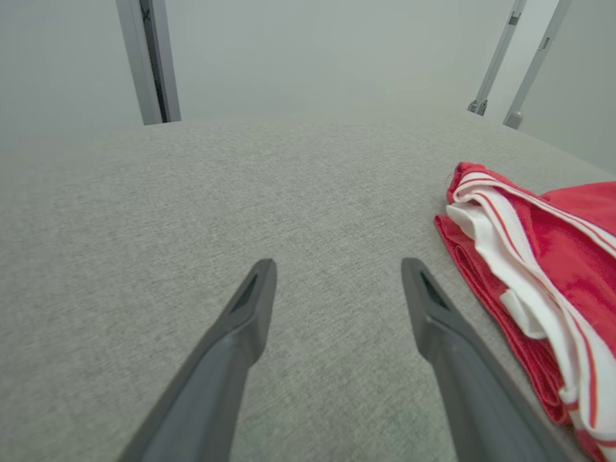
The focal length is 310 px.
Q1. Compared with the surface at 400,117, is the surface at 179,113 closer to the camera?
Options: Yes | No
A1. No

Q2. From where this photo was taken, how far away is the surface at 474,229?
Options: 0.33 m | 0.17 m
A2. 0.17 m

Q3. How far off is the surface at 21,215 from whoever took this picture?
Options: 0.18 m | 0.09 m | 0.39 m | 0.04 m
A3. 0.18 m

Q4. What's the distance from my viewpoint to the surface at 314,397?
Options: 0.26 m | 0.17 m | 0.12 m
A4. 0.12 m

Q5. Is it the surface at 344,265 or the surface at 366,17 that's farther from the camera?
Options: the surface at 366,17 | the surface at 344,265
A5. the surface at 366,17

